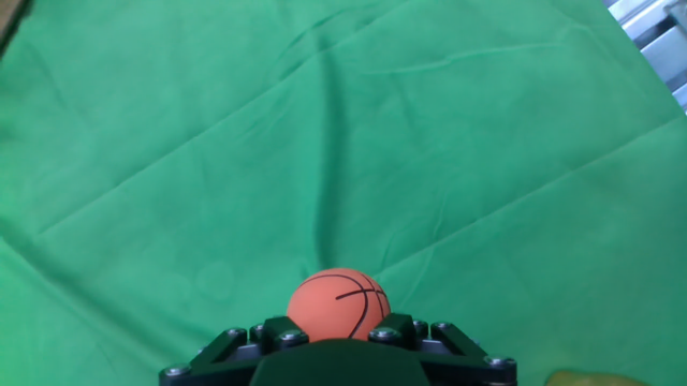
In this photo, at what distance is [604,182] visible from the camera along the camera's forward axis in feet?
1.211

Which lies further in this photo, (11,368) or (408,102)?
(11,368)

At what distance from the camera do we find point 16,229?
43.2cm

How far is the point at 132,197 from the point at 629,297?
0.408 m

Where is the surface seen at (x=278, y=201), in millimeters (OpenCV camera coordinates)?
(-57, 10, 402)

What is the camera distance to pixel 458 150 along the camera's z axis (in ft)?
1.258

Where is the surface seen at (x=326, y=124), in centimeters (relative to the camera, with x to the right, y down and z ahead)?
(-1.6, -5.2, 39.6)

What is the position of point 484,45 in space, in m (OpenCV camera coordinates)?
(0.108, -0.112, 0.380)

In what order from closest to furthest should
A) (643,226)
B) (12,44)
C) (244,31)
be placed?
(643,226) < (244,31) < (12,44)

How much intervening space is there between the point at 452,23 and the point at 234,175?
215 millimetres

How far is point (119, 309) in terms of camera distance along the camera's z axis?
0.419 m

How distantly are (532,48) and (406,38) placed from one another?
0.098m

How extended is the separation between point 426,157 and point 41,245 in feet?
1.127

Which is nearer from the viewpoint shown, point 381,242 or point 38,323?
point 381,242

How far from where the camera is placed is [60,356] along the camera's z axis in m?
0.426

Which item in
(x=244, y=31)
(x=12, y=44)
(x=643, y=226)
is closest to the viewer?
(x=643, y=226)

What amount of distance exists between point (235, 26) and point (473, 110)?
0.681 ft

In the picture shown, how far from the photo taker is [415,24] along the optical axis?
0.387 m

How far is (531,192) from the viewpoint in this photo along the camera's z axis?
1.235 feet

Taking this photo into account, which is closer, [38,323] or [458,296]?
[458,296]

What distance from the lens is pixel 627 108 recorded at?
36.7 centimetres

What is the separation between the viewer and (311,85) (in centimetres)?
39.7

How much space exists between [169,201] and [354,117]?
17.3cm
